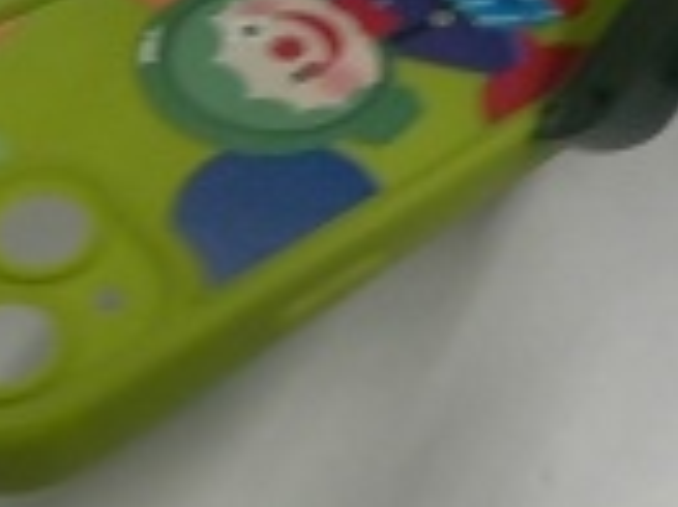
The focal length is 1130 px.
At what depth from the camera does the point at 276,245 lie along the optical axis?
155mm

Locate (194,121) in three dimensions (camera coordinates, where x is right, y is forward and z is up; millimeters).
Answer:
(-22, 168, 20)

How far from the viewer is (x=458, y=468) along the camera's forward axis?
0.692ft

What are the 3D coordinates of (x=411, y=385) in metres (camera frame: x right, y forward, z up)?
(0.014, 0.220, -0.026)

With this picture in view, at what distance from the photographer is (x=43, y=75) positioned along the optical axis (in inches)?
6.77

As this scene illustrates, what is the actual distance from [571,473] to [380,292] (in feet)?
0.172

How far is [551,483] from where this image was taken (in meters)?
0.210

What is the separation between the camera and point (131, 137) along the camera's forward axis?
16.6cm

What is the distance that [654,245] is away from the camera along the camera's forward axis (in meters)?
0.241

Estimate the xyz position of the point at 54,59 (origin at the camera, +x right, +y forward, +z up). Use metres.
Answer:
(-0.044, 0.174, 0.030)

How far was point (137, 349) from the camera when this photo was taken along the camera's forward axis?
14.4cm

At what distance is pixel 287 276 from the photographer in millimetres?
152

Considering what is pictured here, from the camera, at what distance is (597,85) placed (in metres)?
0.164
